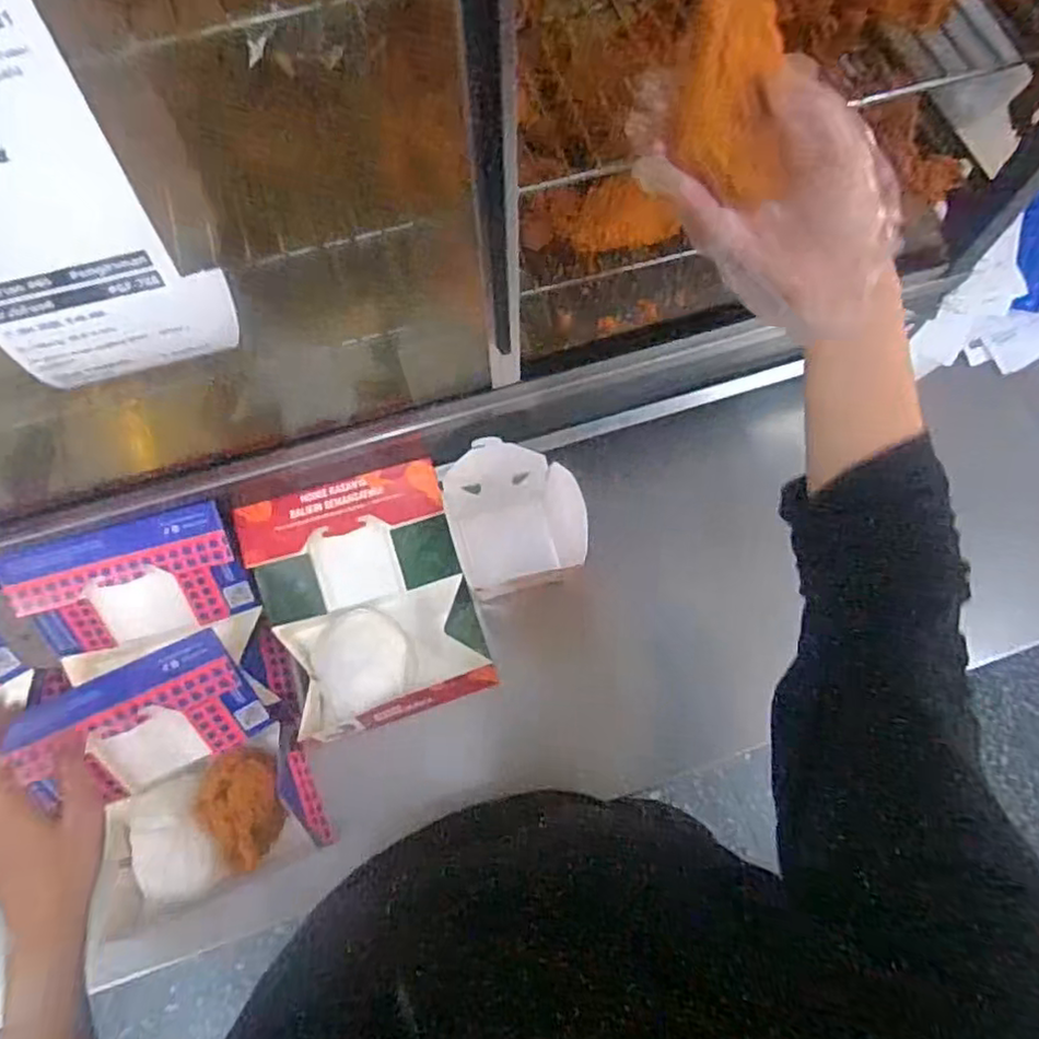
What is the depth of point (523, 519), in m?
0.648
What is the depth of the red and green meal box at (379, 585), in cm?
64.0
